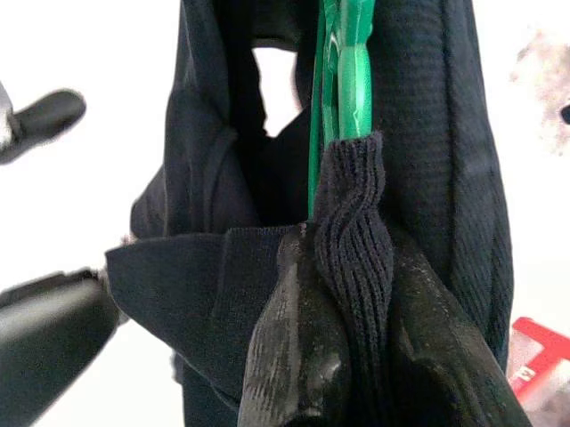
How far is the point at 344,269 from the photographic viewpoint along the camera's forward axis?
64 millimetres

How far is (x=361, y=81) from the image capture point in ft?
0.26

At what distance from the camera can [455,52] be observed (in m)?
0.08

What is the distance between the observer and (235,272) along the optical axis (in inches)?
4.72

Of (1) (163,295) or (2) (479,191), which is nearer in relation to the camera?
(2) (479,191)

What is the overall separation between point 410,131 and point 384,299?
39 millimetres

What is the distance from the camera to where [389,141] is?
0.08m

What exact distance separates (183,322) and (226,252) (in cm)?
3.5

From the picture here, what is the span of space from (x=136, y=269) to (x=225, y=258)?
0.165 ft

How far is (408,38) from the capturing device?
79 mm

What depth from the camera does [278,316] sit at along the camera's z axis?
0.199 ft

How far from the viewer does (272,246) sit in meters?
0.11

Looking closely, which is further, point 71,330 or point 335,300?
point 71,330

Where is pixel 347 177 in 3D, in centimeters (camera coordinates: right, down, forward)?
(1.2, -0.6, 6.9)

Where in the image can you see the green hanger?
(344, 80)

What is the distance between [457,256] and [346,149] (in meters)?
0.04

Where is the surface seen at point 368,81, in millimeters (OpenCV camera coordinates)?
(19, -29, 82)

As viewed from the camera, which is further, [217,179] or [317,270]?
[217,179]
